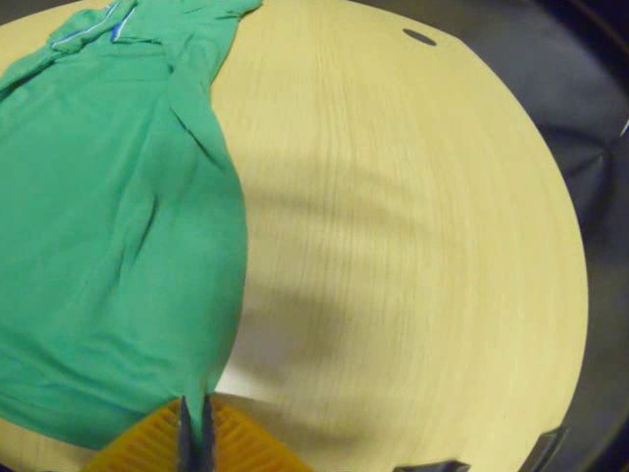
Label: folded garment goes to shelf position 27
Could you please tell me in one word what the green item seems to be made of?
Fabric

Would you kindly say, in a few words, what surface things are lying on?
A light wood-grain tabletop

Does the gap between the lens and the sleeve located at (214,35) exceed 16 cm?
Yep.

Check whether the distance from the camera to the shirt located at (63,235) exceeds 9 cm.
Yep.

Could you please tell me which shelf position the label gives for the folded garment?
The label gives shelf position 27.

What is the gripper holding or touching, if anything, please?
The gripper is pinching the bottom edge of a green shirt.

